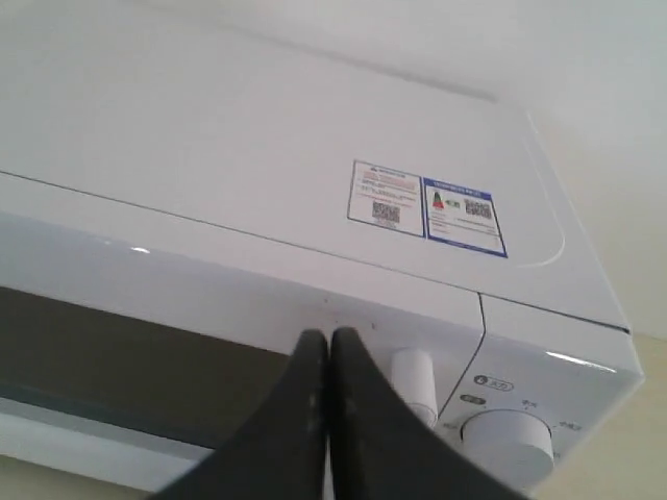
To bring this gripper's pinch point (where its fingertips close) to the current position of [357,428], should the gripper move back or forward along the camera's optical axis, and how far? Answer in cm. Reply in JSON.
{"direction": "back", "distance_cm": 4.3}

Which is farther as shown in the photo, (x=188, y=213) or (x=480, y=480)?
(x=188, y=213)

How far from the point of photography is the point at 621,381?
247 millimetres

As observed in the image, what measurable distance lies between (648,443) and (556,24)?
427 mm

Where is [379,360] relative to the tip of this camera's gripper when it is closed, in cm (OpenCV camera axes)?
(2.5, 3.4, 13.7)

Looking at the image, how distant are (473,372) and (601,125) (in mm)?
357

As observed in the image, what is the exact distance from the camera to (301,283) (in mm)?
244

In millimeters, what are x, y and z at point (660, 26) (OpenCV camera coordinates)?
(281, -173, 442)

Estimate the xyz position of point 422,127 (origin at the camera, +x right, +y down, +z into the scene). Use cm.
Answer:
(7.1, -7.9, 40.2)

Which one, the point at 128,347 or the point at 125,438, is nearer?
the point at 128,347

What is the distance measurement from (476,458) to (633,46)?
0.384 meters

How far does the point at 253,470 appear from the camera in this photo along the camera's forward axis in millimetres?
65

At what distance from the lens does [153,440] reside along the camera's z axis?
363mm

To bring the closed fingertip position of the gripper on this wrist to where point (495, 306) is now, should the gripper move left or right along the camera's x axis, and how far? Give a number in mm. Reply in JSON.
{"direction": "right", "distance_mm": 82}

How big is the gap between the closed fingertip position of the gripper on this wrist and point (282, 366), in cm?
17.6

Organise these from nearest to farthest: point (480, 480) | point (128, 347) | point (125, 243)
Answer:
point (480, 480) → point (125, 243) → point (128, 347)

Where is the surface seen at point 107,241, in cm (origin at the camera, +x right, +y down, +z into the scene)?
(-10.6, 0.6, 24.5)

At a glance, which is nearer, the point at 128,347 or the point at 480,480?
the point at 480,480

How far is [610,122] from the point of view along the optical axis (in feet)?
1.639

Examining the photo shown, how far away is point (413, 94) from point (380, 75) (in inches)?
1.61

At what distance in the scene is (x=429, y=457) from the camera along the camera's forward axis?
0.226 ft

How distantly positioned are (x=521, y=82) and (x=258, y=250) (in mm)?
349

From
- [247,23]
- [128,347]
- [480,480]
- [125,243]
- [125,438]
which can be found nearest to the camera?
[480,480]

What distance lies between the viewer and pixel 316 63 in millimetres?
465

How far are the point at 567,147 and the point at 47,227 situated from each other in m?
0.470

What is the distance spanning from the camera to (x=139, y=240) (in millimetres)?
247

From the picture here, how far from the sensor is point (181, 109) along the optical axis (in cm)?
34.9
